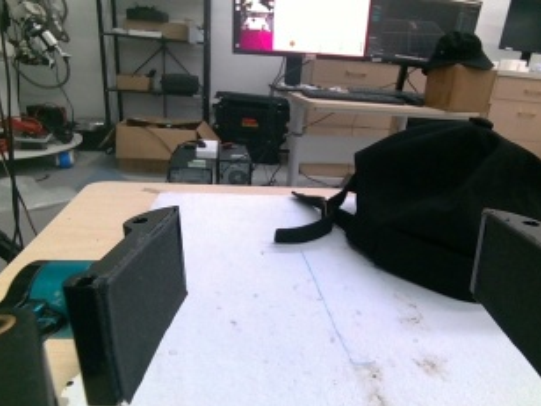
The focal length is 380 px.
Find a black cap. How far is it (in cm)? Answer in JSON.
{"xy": [454, 206], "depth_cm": 26.4}
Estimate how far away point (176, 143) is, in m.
2.358
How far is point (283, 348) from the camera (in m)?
0.206
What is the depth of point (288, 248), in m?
0.314
